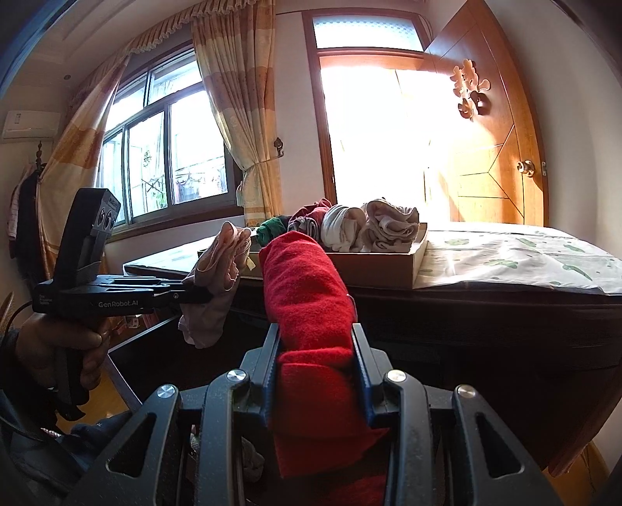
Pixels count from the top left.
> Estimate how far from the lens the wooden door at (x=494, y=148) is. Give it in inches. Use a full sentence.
The camera is separated from the wooden door at (x=494, y=148) by 29.2 inches.
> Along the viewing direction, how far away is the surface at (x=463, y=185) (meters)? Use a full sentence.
The surface at (x=463, y=185) appears at a camera distance of 1.078 meters.
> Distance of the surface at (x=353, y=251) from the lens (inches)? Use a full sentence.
Seen from the camera, the surface at (x=353, y=251) lies at a depth of 12.8 inches.
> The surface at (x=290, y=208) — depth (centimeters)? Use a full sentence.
Seen from the camera, the surface at (x=290, y=208) lies at a depth of 138.7 centimeters.
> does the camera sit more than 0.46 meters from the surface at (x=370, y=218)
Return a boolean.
false
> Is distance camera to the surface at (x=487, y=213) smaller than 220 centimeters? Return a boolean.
true
